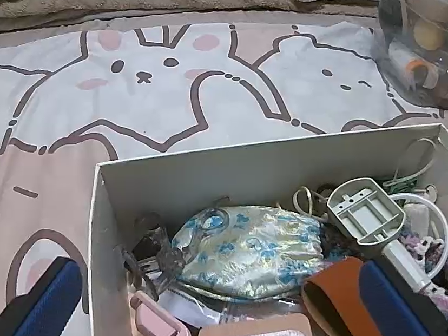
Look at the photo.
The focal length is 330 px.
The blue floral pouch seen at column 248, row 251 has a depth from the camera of 20.2 cm.
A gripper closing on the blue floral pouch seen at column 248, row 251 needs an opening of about 11.1 cm.
